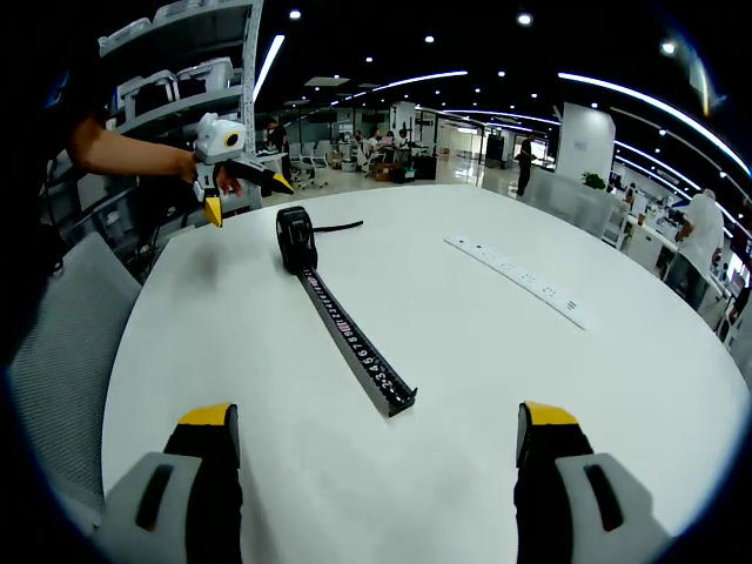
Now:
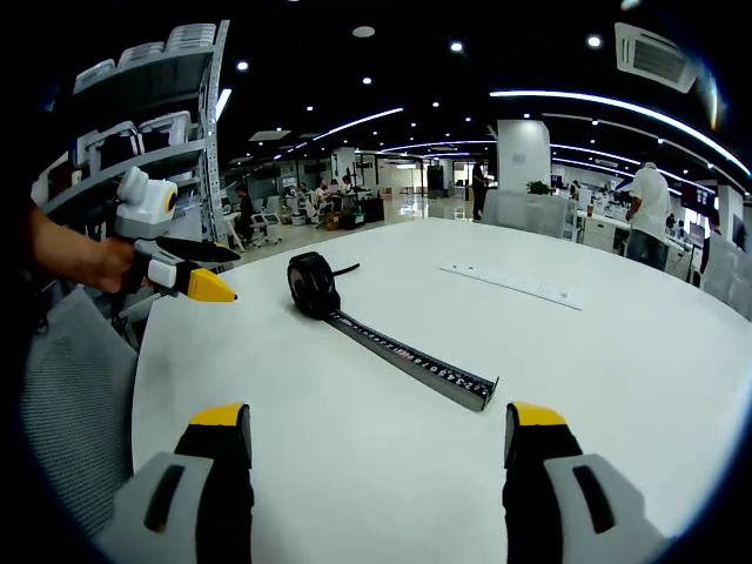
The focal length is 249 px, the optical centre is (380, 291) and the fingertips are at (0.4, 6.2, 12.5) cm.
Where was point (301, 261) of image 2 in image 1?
[284, 214]
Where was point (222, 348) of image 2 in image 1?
[204, 289]
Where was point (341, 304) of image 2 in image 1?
[318, 262]
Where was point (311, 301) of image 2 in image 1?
[288, 255]
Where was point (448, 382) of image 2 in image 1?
[367, 373]
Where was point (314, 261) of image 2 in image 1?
[296, 216]
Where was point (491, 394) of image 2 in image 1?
[407, 403]
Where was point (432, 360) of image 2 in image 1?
[367, 342]
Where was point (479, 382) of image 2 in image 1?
[398, 385]
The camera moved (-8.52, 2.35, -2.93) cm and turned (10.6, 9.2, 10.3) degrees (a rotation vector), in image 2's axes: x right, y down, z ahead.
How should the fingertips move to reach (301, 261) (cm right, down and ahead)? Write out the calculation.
Same point in image 1: (284, 214)
Lens distortion: too large to triangulate
Depth by eye ≈ 33.2 cm
Right of the camera ≈ -11.0 cm
Down from the camera ≈ -4.1 cm
From the fingertips = (right, down, depth) − fingertips = (-11.0, -4.1, 33.2) − (0.4, 6.2, 12.5) = (-11.4, -10.3, 20.7) cm
Between the fingers? no
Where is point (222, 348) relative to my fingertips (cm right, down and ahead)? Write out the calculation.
Same point in image 1: (204, 289)
Lens distortion: too large to triangulate
Depth by eye ≈ 28.1 cm
Right of the camera ≈ -21.3 cm
Down from the camera ≈ 7.7 cm
From the fingertips = (right, down, depth) − fingertips = (-21.3, 7.7, 28.1) − (0.4, 6.2, 12.5) = (-21.7, 1.5, 15.6) cm
Between the fingers? no
